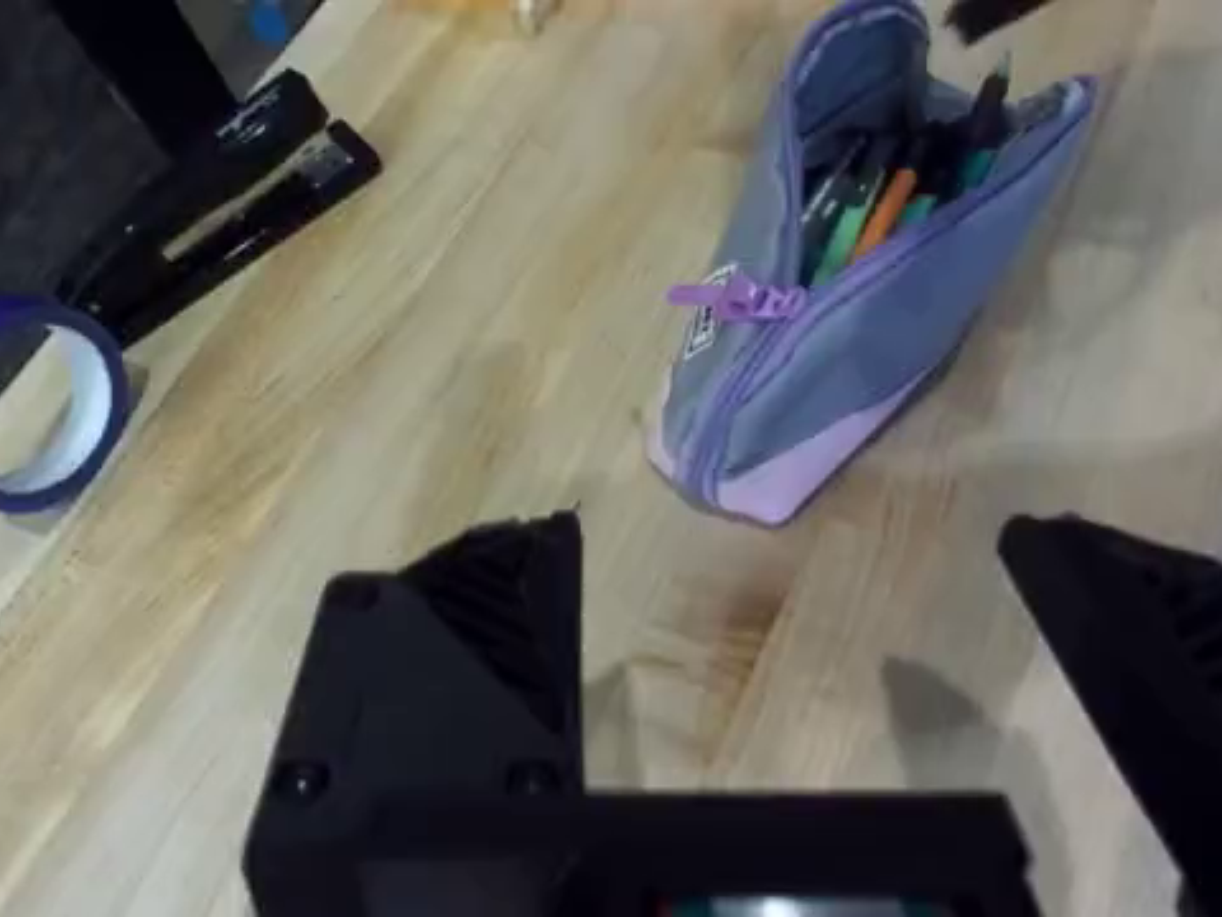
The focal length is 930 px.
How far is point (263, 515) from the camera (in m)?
0.430
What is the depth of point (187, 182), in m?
0.454
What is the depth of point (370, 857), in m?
0.083
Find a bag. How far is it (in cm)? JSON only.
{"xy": [897, 284], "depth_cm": 32.8}
